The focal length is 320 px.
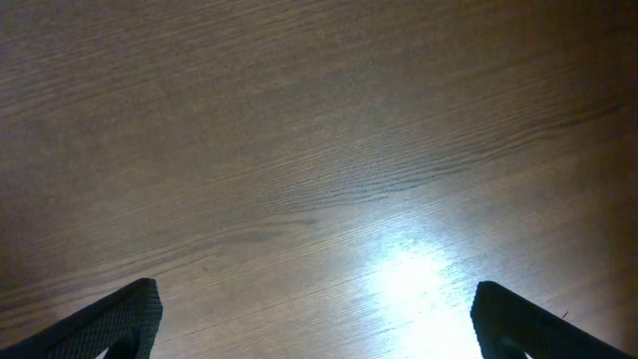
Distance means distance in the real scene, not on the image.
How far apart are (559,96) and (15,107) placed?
0.51 m

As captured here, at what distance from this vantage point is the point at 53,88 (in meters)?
0.27

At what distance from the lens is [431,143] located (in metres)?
0.33

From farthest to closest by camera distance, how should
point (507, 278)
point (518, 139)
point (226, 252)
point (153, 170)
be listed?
point (507, 278)
point (518, 139)
point (226, 252)
point (153, 170)

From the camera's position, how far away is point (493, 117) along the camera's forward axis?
332 millimetres

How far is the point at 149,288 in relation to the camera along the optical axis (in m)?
0.09

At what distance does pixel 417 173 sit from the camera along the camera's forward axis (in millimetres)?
332

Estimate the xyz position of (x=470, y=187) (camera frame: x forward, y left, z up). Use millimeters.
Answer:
(346, -165, -10)

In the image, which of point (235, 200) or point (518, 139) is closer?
point (235, 200)

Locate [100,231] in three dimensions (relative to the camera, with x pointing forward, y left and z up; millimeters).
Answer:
(296, 200, -49)

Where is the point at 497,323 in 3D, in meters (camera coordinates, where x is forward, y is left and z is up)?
(0.082, -0.047, -0.037)

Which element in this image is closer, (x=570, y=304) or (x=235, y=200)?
(x=235, y=200)

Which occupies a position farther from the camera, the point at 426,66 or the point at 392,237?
the point at 392,237

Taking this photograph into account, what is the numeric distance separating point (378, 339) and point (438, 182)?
19.2 centimetres

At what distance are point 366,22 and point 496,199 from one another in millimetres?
234

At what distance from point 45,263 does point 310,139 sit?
27.1cm

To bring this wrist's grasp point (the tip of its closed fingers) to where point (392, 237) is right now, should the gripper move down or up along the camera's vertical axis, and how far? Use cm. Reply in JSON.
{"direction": "down", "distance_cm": 2.8}

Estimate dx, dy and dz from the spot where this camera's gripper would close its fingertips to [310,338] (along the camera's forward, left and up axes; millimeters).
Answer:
(261, 6, -142)

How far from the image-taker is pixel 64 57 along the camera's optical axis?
0.863 ft

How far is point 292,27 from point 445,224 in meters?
0.25

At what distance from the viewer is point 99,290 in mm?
308

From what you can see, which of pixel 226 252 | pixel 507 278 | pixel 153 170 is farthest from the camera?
pixel 507 278

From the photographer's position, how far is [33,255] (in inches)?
11.50

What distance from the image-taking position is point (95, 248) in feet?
0.98

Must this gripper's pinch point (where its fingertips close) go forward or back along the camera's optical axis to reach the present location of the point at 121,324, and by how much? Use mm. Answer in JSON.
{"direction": "back", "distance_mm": 18}

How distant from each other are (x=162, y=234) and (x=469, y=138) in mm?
319

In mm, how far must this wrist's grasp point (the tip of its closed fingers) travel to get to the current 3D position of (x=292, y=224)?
230
